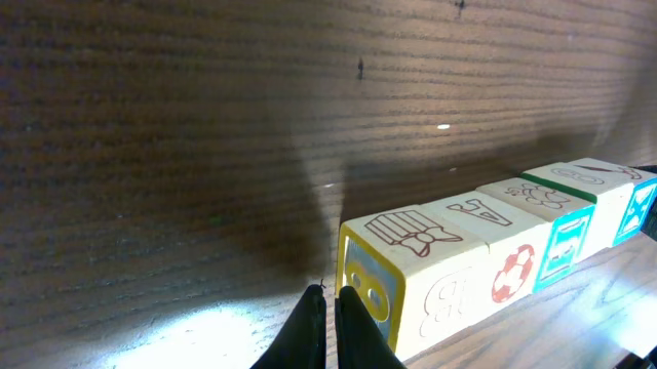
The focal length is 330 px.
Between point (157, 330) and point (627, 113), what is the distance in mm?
243

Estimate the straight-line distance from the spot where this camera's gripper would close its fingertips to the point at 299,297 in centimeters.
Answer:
1.1

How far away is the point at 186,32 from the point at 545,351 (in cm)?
31.0

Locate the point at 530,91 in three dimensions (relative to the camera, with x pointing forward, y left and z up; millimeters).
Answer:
(129, -78, 36)

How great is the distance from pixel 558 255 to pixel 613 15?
10.9cm

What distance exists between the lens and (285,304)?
0.328 feet

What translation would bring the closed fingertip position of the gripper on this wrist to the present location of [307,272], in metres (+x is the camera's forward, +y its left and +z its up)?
(0.005, 0.006, 0.008)

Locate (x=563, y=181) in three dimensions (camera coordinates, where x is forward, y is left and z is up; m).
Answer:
(0.131, -0.092, 0.001)

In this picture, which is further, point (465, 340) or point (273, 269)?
point (465, 340)

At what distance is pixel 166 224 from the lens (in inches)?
2.90

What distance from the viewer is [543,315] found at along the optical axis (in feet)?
0.73

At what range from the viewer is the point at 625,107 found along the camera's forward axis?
179 millimetres

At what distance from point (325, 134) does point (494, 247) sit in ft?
0.18

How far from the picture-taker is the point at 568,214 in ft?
0.36

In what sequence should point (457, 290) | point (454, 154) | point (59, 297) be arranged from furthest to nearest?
1. point (454, 154)
2. point (457, 290)
3. point (59, 297)

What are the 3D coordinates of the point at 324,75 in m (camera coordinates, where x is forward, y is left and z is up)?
(0.082, 0.001, 0.027)

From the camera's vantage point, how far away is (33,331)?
67 mm

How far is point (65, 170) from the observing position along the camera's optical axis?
6.1 cm

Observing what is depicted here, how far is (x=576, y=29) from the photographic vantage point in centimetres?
13.1

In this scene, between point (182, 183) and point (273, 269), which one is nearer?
point (182, 183)

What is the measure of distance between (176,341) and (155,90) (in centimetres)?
6.2

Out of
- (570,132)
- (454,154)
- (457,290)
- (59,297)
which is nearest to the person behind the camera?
(59,297)

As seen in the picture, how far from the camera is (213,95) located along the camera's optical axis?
0.07 m

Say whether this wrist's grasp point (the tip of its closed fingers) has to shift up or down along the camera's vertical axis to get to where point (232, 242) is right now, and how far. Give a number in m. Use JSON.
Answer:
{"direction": "up", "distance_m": 0.019}

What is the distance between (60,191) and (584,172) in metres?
0.18

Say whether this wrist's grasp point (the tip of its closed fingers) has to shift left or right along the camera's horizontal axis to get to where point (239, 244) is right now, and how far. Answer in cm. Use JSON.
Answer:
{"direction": "left", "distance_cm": 2.2}
